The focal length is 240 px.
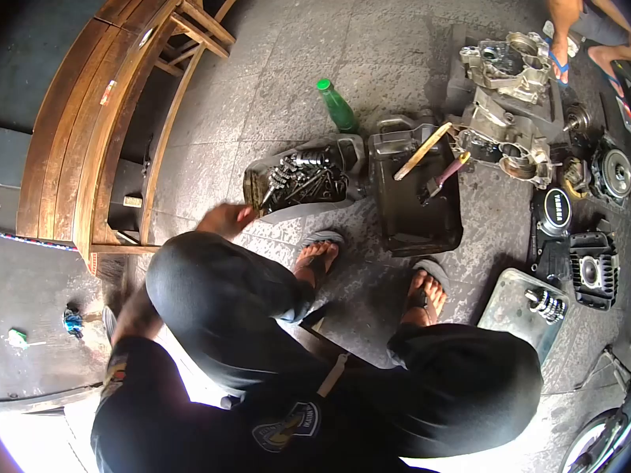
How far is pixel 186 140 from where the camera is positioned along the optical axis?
0.853 meters

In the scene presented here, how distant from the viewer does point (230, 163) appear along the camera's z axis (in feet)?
2.483

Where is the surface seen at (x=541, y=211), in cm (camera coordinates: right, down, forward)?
(55.5, -6.1, 40.0)

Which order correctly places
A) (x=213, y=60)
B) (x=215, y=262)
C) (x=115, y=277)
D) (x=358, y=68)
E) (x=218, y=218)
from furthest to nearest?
(x=115, y=277) → (x=213, y=60) → (x=358, y=68) → (x=218, y=218) → (x=215, y=262)

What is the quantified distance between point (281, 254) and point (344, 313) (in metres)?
0.237

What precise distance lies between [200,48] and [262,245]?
0.854 metres

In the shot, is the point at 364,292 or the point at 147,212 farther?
the point at 147,212

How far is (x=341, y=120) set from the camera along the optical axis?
1.720 ft

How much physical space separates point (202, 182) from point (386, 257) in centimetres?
67.3

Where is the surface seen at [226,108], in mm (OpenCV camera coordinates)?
(-339, -482, 784)

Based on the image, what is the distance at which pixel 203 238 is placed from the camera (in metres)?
0.235

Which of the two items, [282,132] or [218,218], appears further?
[282,132]

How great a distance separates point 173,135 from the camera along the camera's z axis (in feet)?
2.929

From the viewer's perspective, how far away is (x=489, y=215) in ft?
1.575

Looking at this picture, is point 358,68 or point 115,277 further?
point 115,277

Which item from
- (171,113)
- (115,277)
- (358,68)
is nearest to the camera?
(358,68)

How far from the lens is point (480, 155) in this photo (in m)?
0.472

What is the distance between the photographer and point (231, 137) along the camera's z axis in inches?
30.08

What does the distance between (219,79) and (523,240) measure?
1219mm

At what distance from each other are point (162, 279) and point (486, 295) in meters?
0.634

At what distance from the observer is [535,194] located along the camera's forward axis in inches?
16.39

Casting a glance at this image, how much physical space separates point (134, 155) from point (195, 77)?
0.490 metres

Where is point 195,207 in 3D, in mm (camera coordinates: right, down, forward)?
(-437, -104, 809)
